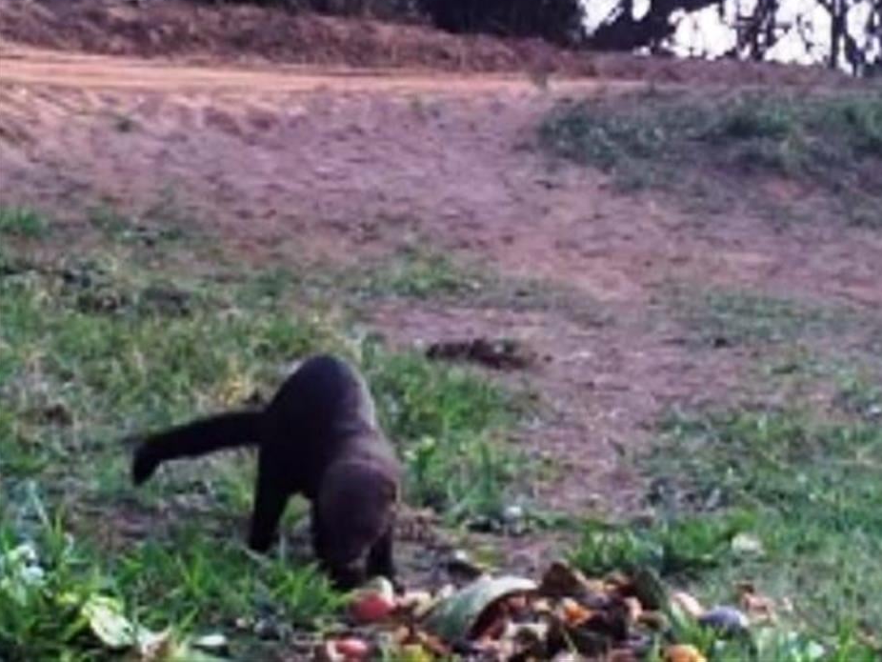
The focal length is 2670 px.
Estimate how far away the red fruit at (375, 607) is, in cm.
546.1
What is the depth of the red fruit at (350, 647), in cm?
510.9
